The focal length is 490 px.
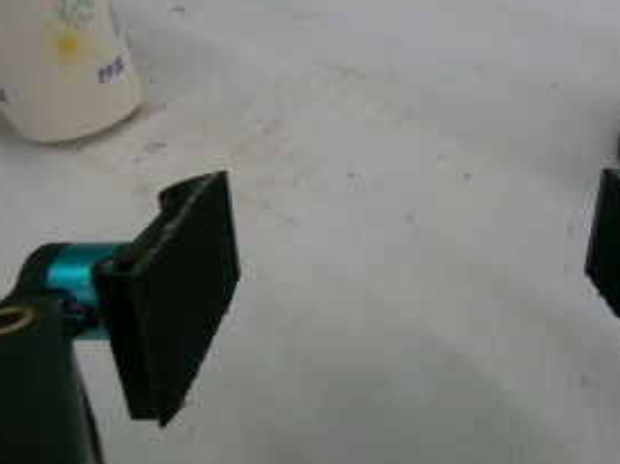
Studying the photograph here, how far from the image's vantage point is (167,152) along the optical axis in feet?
0.69

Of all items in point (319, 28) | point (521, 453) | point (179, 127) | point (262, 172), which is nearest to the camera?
point (521, 453)

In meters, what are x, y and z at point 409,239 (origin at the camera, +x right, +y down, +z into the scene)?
(0.034, 0.003, 0.163)

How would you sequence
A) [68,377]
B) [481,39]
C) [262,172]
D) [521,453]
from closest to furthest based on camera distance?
[68,377] → [521,453] → [262,172] → [481,39]

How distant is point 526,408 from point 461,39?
0.694 feet

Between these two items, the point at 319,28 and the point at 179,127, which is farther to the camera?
the point at 319,28

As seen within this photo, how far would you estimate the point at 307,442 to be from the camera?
0.12m

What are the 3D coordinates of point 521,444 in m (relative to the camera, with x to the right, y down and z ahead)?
(0.051, 0.052, 0.113)

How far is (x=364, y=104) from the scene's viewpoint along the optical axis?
0.733 ft

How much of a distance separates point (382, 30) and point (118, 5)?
16.9 centimetres

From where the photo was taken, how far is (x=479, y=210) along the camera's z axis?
0.17 meters

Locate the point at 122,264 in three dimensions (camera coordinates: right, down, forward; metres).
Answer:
(-0.026, 0.005, 0.072)

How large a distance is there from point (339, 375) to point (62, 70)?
152 mm

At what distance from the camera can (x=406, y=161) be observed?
0.19 meters

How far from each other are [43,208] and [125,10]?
0.18 m

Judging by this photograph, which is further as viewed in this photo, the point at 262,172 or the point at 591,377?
the point at 262,172

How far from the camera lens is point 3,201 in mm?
195

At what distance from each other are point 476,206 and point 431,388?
73 millimetres

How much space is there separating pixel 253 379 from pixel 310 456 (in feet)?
0.09

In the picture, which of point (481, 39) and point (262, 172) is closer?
point (262, 172)

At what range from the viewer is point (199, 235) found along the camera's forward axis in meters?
0.09

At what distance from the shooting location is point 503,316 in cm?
13.9

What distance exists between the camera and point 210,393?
0.436 feet
